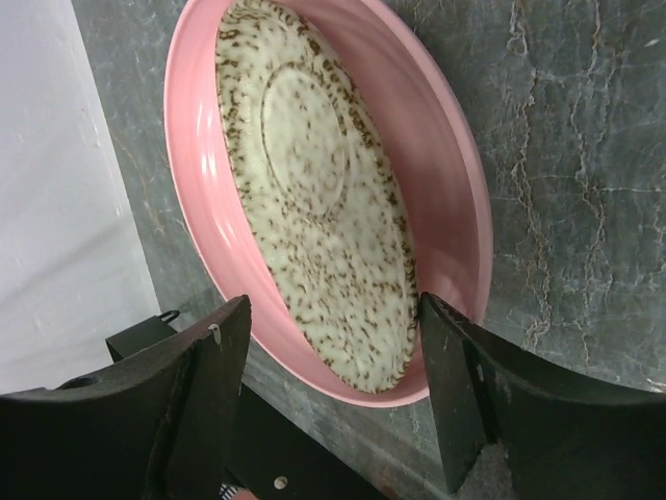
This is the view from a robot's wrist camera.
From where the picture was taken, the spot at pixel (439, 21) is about 13.3 cm away.
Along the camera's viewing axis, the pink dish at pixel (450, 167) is 14.9 cm out.
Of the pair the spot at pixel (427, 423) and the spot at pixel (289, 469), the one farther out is the spot at pixel (289, 469).
